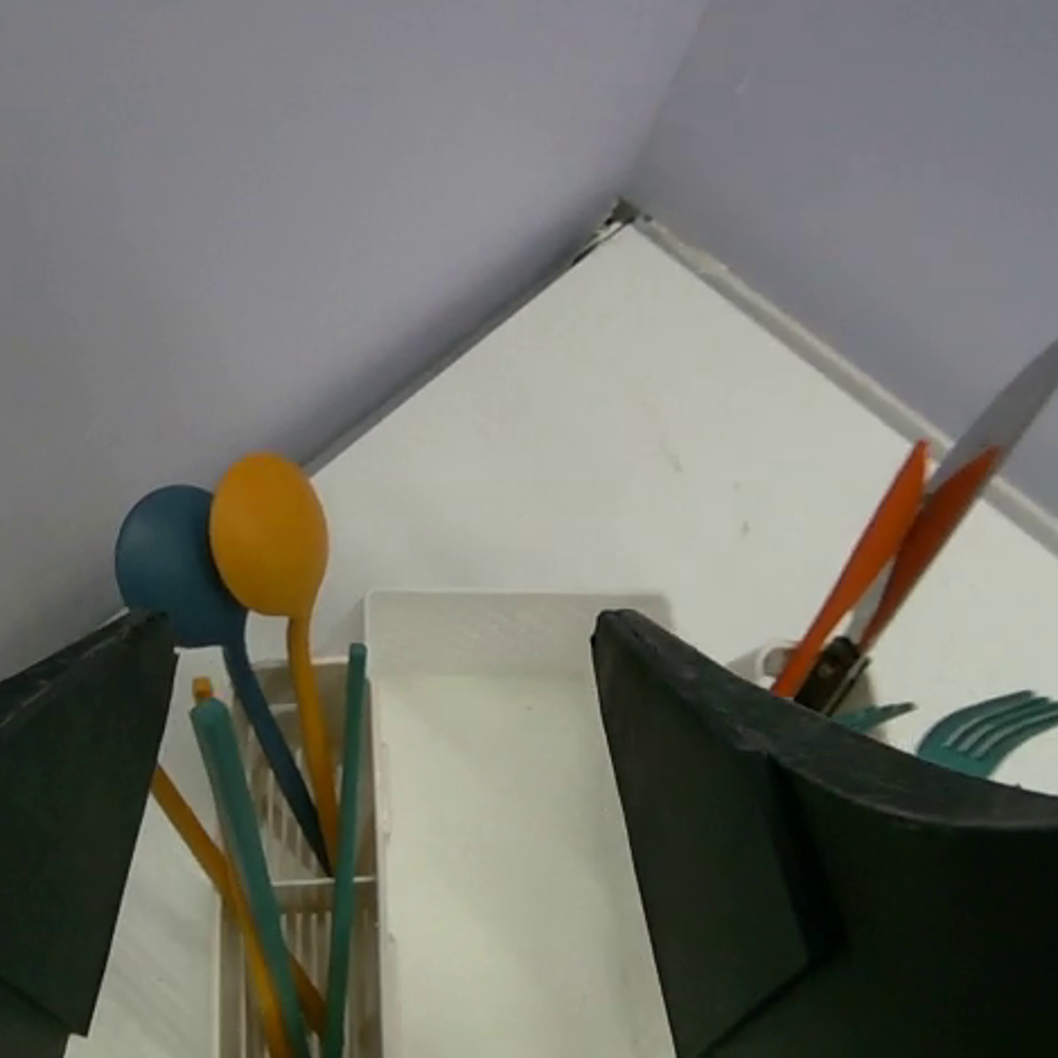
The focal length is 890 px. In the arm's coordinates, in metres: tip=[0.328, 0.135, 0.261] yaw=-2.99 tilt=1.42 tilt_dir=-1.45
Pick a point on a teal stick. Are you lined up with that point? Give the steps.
Teal stick: pixel (346, 856)
Where the gripper would land, going straight down: (304, 834)
Offset right in the picture ≈ 0.009 m
Offset up in the picture ≈ -0.016 m
Picture right, in the arm's axes = (cos(yaw), sin(yaw)) = (cos(-2.99), sin(-2.99)) = (-0.989, -0.151)
Picture up, in the arm's axes = (-sin(yaw), cos(yaw)) = (0.151, -0.989)
Move = offset right * picture right + offset up * picture up = 0.009 * (-0.989, -0.151) + (-0.016) * (0.151, -0.989) = (-0.011, 0.014) m
Target = tip + move = (0.328, 0.135) + (-0.011, 0.014) = (0.317, 0.149) m
Length of the move = sqrt((-0.011)^2 + 0.014^2) = 0.018 m
Lined up (within 0.02 m)? 0.018 < 0.02, so yes
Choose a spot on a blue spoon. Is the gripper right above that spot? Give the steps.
Blue spoon: pixel (165, 567)
Where the gripper would land, going straight down: (304, 834)
Offset right in the picture ≈ -0.045 m
Offset up in the picture ≈ 0.043 m
Picture right, in the arm's axes = (cos(yaw), sin(yaw)) = (cos(-2.99), sin(-2.99)) = (-0.989, -0.151)
Picture up, in the arm's axes = (-sin(yaw), cos(yaw)) = (0.151, -0.989)
Move = offset right * picture right + offset up * picture up = -0.045 * (-0.989, -0.151) + 0.043 * (0.151, -0.989) = (0.051, -0.036) m
Target = tip + move = (0.328, 0.135) + (0.051, -0.036) = (0.379, 0.099) m
Length of the move = sqrt(0.051^2 + (-0.036)^2) = 0.062 m
Lined up (within 0.02 m)? 0.062 >= 0.02, so no
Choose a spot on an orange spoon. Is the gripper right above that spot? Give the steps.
Orange spoon: pixel (265, 522)
Where the gripper would land, going straight down: (304, 834)
Offset right in the picture ≈ -0.021 m
Offset up in the picture ≈ 0.056 m
Picture right, in the arm's axes = (cos(yaw), sin(yaw)) = (cos(-2.99), sin(-2.99)) = (-0.989, -0.151)
Picture up, in the arm's axes = (-sin(yaw), cos(yaw)) = (0.151, -0.989)
Move = offset right * picture right + offset up * picture up = -0.021 * (-0.989, -0.151) + 0.056 * (0.151, -0.989) = (0.029, -0.052) m
Target = tip + move = (0.328, 0.135) + (0.029, -0.052) = (0.357, 0.083) m
Length of the move = sqrt(0.029^2 + (-0.052)^2) = 0.060 m
Lined up (within 0.02 m)? 0.060 >= 0.02, so no
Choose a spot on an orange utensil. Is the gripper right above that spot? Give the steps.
Orange utensil: pixel (896, 510)
Where the gripper would land, going straight down: (304, 834)
Offset right in the picture ≈ 0.154 m
Offset up in the picture ≈ 0.069 m
Picture right, in the arm's axes = (cos(yaw), sin(yaw)) = (cos(-2.99), sin(-2.99)) = (-0.989, -0.151)
Picture up, in the arm's axes = (-sin(yaw), cos(yaw)) = (0.151, -0.989)
Move = offset right * picture right + offset up * picture up = 0.154 * (-0.989, -0.151) + 0.069 * (0.151, -0.989) = (-0.142, -0.091) m
Target = tip + move = (0.328, 0.135) + (-0.142, -0.091) = (0.186, 0.044) m
Length of the move = sqrt((-0.142)^2 + (-0.091)^2) = 0.169 m
Lined up (within 0.02 m)? 0.169 >= 0.02, so no
